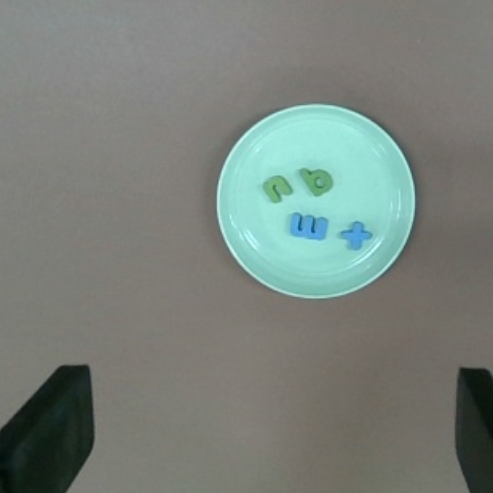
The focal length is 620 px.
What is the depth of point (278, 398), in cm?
68.3
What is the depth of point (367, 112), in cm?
63.7
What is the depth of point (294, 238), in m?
0.650
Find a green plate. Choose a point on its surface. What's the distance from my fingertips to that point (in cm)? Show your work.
Where the fingertips would meet: at (274, 403), depth ~ 16.4 cm
Green plate: at (316, 185), depth ~ 64.1 cm
Forward = object depth - fingertip depth = 64.1 - 16.4 = 47.7 cm
Right of the fingertips ~ 1.4 cm
Down from the fingertips ~ -4.5 cm
Distance = sqrt(forward**2 + right**2 + down**2) = sqrt(47.7**2 + 1.4**2 + (-4.5)**2) = 47.9 cm
